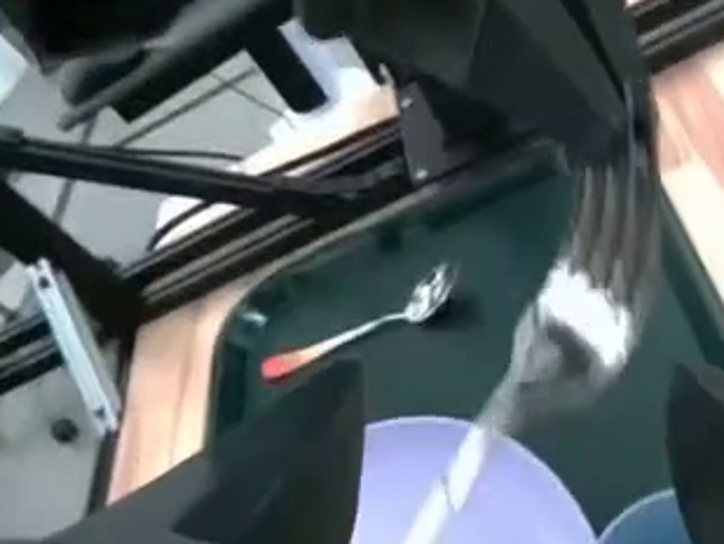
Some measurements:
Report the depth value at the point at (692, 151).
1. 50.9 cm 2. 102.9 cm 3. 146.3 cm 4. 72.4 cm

1

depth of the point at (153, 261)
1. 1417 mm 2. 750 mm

2

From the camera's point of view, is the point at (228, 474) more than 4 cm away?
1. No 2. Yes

2

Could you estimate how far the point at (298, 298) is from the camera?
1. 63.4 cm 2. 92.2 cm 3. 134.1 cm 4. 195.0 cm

1

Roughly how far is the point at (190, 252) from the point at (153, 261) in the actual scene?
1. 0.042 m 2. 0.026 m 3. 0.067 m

1

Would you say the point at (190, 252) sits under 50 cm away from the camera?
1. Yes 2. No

2

